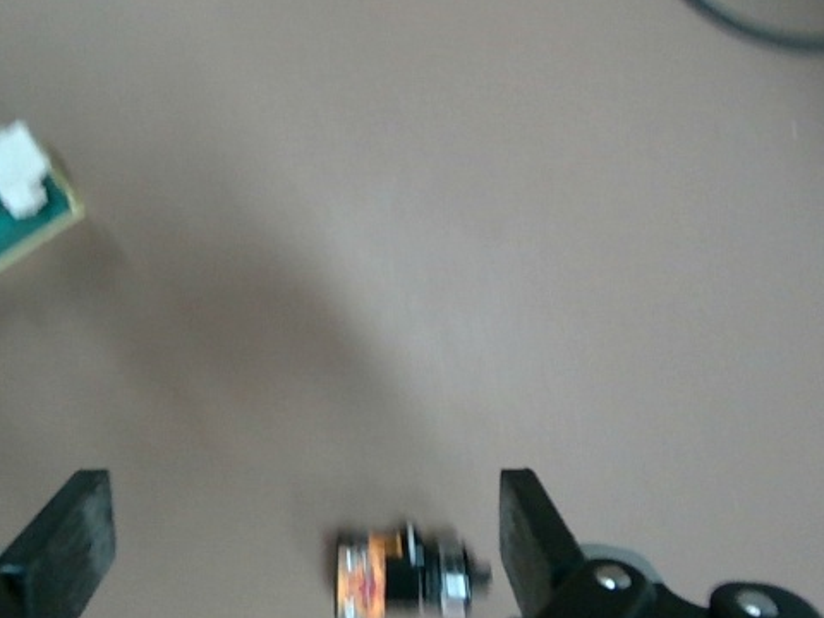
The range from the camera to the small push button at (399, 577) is 31.7cm.
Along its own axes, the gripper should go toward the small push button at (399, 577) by 3.7cm to the right and 11.3cm down.
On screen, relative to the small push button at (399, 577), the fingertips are higher.
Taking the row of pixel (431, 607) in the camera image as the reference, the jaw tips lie above it.
